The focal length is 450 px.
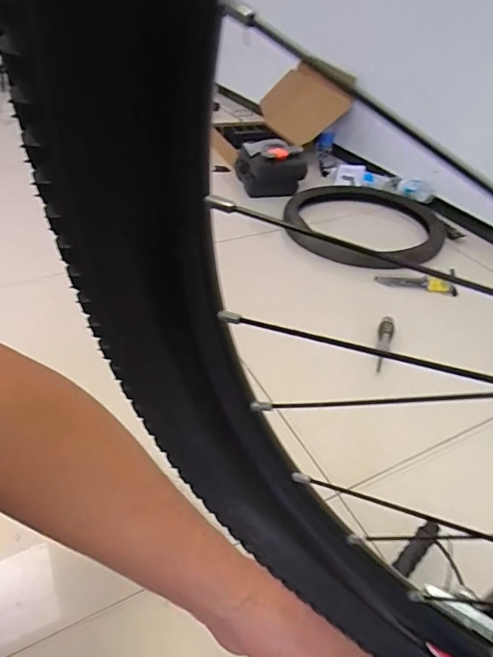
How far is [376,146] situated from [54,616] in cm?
167.5

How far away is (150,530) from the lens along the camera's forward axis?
28.1 centimetres

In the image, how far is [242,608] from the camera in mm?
291

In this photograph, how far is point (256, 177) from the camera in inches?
56.09

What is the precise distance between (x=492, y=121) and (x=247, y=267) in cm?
81.2

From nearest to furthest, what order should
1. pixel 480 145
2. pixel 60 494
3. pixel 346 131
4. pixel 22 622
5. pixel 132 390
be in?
pixel 132 390 → pixel 60 494 → pixel 22 622 → pixel 480 145 → pixel 346 131

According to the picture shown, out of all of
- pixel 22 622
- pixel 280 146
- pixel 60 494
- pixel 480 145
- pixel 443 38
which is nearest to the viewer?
pixel 60 494

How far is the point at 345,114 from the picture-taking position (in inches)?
61.01

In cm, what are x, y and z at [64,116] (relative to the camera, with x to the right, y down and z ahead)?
(-5.4, -6.3, 13.3)

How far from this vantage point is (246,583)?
29.8 cm

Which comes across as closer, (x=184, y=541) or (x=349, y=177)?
(x=184, y=541)

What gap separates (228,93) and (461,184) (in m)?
1.050

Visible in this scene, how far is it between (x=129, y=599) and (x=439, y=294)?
913 mm

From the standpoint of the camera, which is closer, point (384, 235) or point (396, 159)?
point (384, 235)

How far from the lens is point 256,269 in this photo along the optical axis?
1.126 meters

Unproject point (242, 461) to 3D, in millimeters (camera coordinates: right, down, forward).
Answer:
(-2, 63, 212)

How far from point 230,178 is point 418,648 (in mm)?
1479

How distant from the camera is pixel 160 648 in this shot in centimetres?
54.0

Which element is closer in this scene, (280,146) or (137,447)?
(137,447)

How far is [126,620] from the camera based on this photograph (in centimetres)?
56.3

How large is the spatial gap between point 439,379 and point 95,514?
737mm

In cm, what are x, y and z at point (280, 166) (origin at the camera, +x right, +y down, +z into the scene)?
(10.6, -51.1, 141.1)

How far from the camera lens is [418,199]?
141.7 cm
